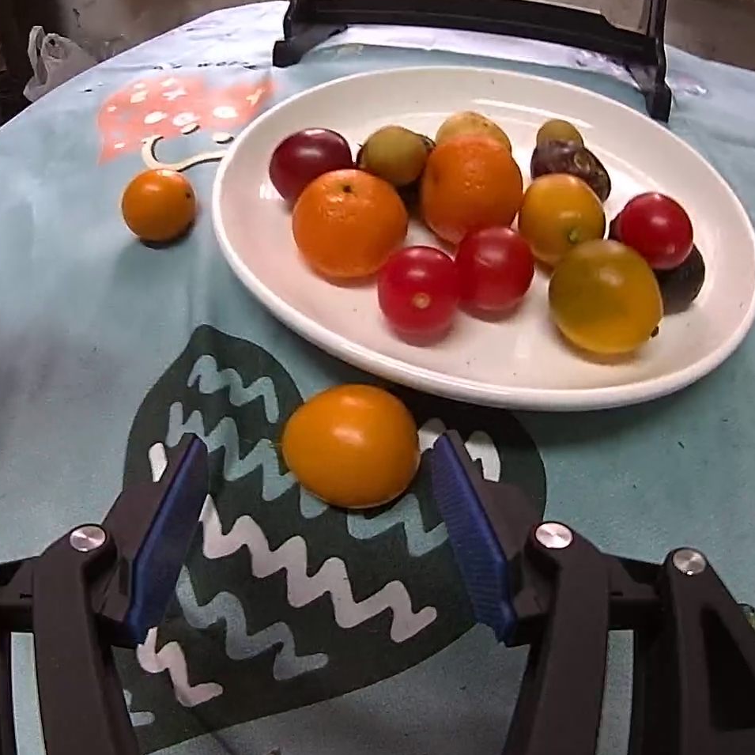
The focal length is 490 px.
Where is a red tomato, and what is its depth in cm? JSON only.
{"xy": [494, 258], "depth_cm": 15.7}
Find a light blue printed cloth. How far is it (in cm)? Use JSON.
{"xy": [6, 361], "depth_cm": 19.2}
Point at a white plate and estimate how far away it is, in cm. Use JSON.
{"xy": [516, 361], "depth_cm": 15.8}
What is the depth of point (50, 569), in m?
0.06
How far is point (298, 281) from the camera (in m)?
0.19
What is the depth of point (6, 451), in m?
0.16
